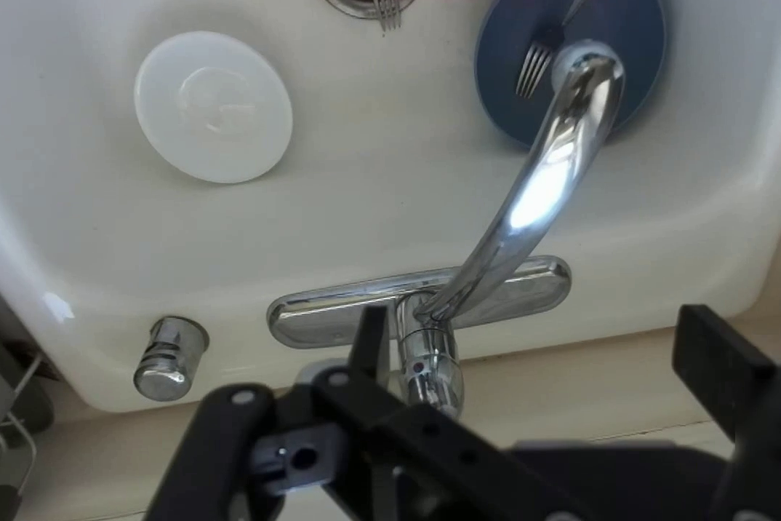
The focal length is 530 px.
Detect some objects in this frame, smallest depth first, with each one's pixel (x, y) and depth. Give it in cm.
- chrome faucet: [499, 280]; 30.7 cm
- white plate: [212, 106]; 49.3 cm

